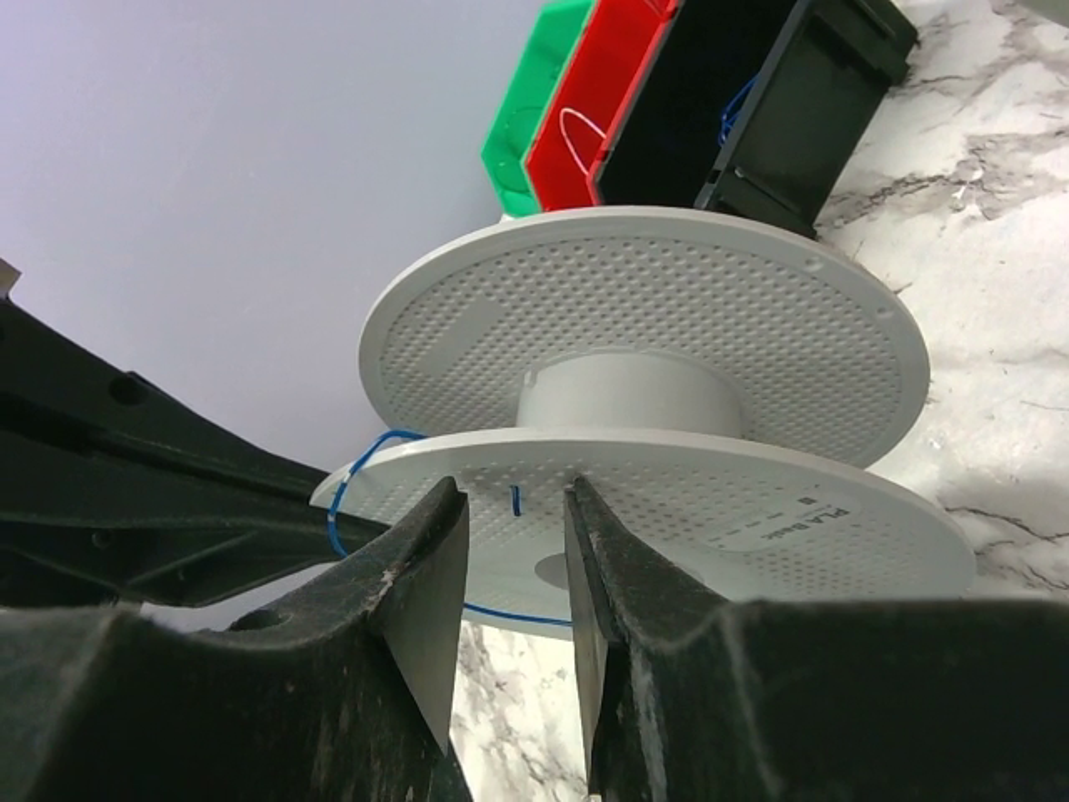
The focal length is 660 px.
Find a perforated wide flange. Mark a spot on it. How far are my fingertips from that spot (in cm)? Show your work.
Where the fingertips would meet: pixel (513, 491), depth ≈ 14.9 cm
Perforated wide flange: pixel (819, 346), depth ≈ 17.8 cm
Ahead = object depth − fingertip depth = 17.8 − 14.9 = 2.9 cm
Right of the fingertips ≈ 8.2 cm
Down from the fingertips ≈ -3.6 cm
Total distance = √(ahead² + right² + down²) = √(2.9² + 8.2² + (-3.6)²) = 9.4 cm
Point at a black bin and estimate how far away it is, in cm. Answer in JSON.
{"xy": [807, 67], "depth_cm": 30.8}
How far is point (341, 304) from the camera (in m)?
0.752
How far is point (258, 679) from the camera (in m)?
0.046
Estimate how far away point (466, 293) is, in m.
0.181
